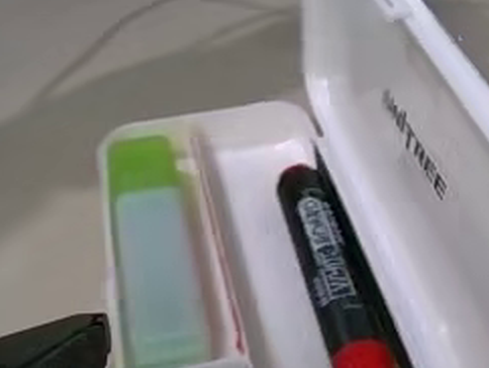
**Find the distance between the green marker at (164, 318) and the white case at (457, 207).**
The distance of the green marker at (164, 318) from the white case at (457, 207) is about 104 mm.

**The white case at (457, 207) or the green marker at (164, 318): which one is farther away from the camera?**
Between the white case at (457, 207) and the green marker at (164, 318), the more distant from the lens is the green marker.

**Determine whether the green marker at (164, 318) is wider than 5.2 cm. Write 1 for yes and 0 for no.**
0

